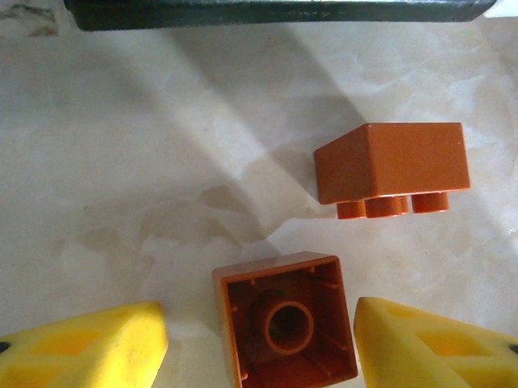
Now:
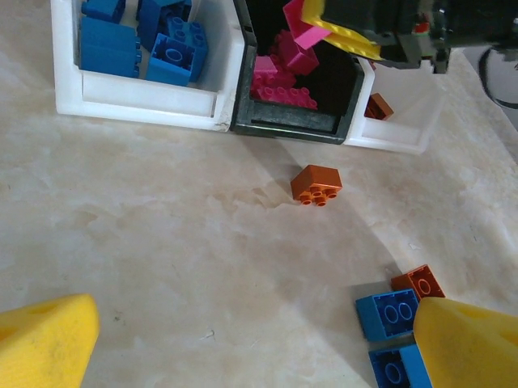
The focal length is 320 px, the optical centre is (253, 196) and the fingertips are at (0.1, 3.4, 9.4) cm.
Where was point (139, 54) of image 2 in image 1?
out of view
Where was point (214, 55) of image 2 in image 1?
out of view
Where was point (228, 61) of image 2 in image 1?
out of view
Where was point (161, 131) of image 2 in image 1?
out of view
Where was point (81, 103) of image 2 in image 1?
out of view
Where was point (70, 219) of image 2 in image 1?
out of view
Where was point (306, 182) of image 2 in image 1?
[355, 185]
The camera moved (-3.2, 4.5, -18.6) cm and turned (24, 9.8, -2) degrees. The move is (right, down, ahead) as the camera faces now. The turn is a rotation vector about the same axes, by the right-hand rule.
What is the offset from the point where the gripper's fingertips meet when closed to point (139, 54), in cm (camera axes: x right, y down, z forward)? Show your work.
Same point in image 1: out of view, so can't triangulate
Depth by eye ≈ 25.2 cm
Right of the camera ≈ -9.1 cm
Down from the camera ≈ -11.3 cm
Offset = (right, down, depth) - fingertips = (-9.1, -11.3, 25.2) - (0.1, 3.4, 9.4) = (-9.2, -14.7, 15.8) cm
Between the fingers? no
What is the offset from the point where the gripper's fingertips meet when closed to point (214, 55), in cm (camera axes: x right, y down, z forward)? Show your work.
Same point in image 1: out of view, so can't triangulate
Depth by eye ≈ 25.9 cm
Right of the camera ≈ -3.2 cm
Down from the camera ≈ -11.6 cm
Offset = (right, down, depth) - fingertips = (-3.2, -11.6, 25.9) - (0.1, 3.4, 9.4) = (-3.3, -15.0, 16.5) cm
Between the fingers? no
